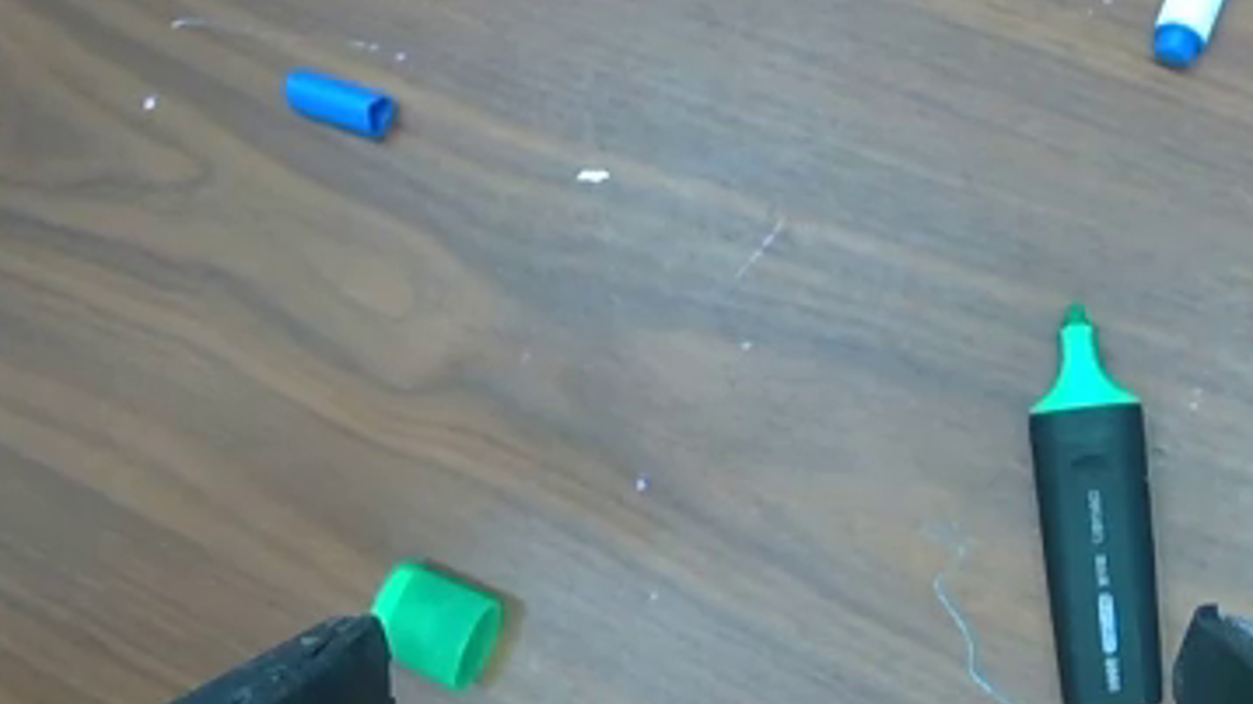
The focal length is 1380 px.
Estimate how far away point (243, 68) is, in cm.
41.7
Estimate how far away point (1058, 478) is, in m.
0.334
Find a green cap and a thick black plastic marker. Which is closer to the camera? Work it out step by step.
Green cap: at (439, 625), depth ≈ 36.9 cm
Thick black plastic marker: at (1086, 425), depth ≈ 33.2 cm
Compare the depths: 33.2 < 36.9
Closer to the camera: thick black plastic marker
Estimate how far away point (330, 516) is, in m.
0.395
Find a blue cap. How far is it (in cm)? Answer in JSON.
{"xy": [1177, 40], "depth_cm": 34.5}
